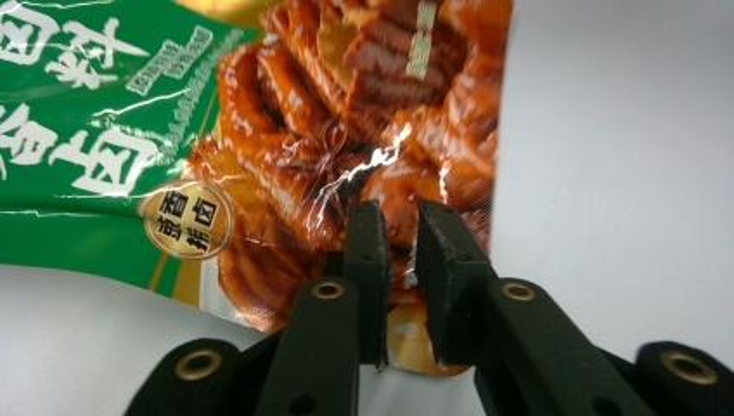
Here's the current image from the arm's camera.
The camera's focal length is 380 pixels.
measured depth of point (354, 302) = 6.7 cm.
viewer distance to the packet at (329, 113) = 13.2 cm.
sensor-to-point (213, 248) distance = 11.5 cm.
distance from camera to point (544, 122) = 14.4 cm.
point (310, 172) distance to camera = 12.3 cm.
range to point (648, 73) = 15.4 cm.
